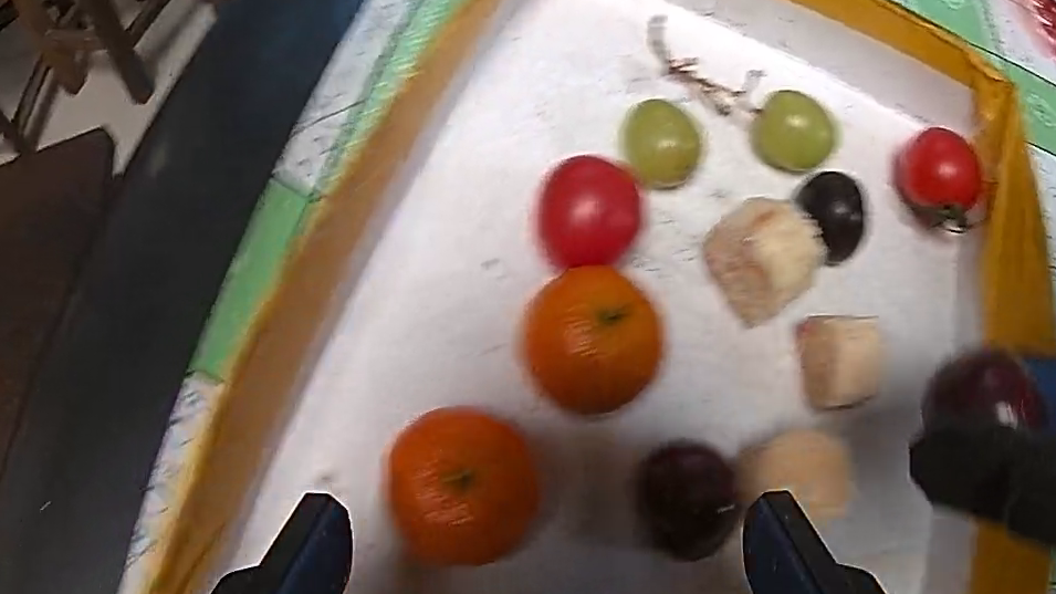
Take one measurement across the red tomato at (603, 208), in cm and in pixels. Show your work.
True span ≈ 2.8 cm
Endpoints: (534, 217), (643, 204)
Apparent span = sqrt((643 - 534)^2 + (217 - 204)^2) = 110 px
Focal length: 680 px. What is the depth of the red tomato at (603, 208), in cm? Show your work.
Distance from the camera = focal length * true span / apparent span = 680 * 2.8 / 110 = 17.3 cm
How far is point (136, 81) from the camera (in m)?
1.06
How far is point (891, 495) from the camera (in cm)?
17.8
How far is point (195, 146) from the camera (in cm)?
20.0
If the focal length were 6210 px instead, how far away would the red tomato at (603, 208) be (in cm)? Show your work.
Distance from the camera = focal length * true span / apparent span = 6210 * 2.8 / 110 = 158.1 cm
